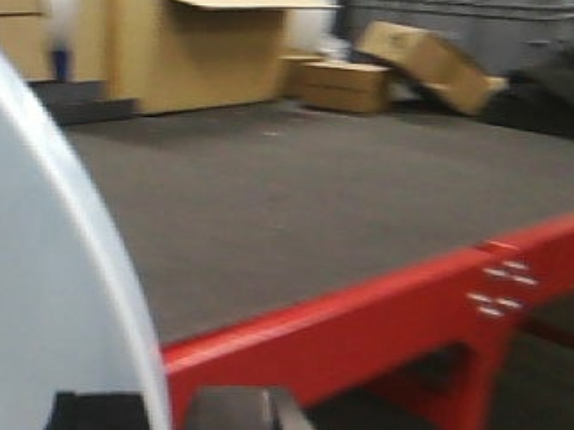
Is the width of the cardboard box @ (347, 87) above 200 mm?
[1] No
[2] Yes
1
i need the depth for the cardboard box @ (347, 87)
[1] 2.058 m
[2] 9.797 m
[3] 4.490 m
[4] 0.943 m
1
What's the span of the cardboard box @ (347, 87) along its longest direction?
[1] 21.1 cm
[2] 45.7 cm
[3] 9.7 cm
1
